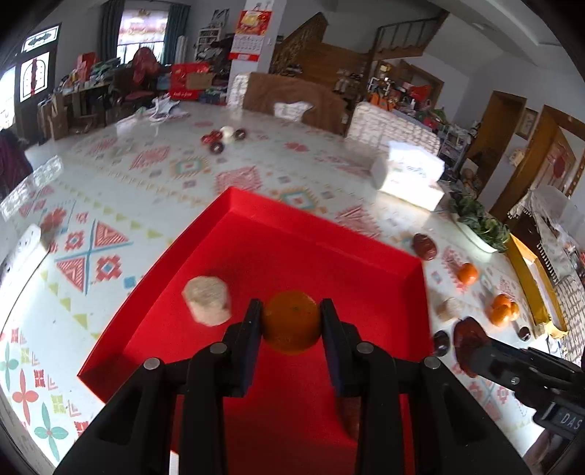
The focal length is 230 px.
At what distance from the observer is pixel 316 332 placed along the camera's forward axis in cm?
10.5

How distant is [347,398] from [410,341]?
0.318 feet

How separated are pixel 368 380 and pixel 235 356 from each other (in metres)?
0.049

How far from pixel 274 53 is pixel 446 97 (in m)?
3.566

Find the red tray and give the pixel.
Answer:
(293, 256)

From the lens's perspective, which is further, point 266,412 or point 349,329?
point 266,412

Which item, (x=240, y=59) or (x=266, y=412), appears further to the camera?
(x=240, y=59)

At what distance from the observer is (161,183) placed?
27.5cm

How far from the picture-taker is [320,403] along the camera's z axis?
135 mm

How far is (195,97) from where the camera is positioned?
196.8cm

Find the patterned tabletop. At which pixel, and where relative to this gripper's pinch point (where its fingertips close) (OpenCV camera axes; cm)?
(121, 205), offset (-22.2, -8.9, 9.7)

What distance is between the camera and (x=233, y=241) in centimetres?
22.7

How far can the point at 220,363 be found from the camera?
0.072 meters

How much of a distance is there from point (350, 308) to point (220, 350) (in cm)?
15.1

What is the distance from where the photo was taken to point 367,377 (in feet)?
0.218

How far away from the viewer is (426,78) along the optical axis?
2959mm

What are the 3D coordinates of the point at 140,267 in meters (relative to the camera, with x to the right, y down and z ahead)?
(-0.146, 0.020, 0.180)

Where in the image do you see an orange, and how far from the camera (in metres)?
[291,320], 0.103 metres

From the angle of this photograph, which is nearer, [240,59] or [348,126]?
[348,126]

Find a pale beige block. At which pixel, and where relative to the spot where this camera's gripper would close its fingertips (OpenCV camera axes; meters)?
[207,300], offset (-0.060, 0.004, 0.020)

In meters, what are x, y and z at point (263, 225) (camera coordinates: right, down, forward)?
(-0.032, -0.023, 0.252)
